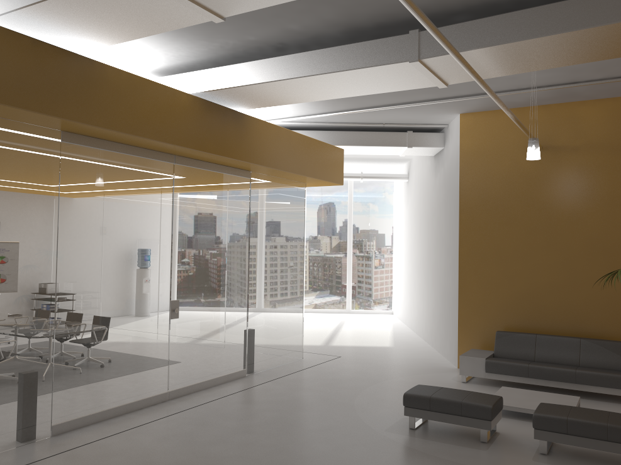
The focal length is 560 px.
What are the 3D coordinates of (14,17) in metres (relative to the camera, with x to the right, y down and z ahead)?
(-2.70, -1.96, 5.09)

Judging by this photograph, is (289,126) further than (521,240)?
Yes

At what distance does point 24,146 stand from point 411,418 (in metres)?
5.11

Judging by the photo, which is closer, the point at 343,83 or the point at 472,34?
the point at 472,34

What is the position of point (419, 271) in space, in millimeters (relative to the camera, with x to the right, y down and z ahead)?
(2634, 930, 13415)

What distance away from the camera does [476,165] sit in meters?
9.72

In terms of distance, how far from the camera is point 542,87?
26.8 feet

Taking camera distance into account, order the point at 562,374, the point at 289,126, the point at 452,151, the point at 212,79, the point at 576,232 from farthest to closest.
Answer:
the point at 289,126 > the point at 452,151 > the point at 576,232 > the point at 562,374 > the point at 212,79

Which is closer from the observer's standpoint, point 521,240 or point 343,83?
point 343,83

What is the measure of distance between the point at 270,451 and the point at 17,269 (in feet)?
10.3

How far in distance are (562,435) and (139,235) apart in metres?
5.27

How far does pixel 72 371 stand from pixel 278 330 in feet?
13.4

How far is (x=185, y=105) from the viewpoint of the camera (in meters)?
6.99

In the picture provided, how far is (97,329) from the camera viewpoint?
6468 millimetres

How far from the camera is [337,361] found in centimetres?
1024

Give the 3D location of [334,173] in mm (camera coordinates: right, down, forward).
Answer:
(447, -1111, 10415)

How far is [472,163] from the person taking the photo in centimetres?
976

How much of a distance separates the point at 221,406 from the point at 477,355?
13.3 ft

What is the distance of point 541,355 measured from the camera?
28.3 feet

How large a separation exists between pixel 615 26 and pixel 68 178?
5.62 metres

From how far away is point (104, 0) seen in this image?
15.4ft

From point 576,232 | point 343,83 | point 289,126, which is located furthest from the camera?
point 289,126

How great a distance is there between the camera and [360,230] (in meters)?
17.9
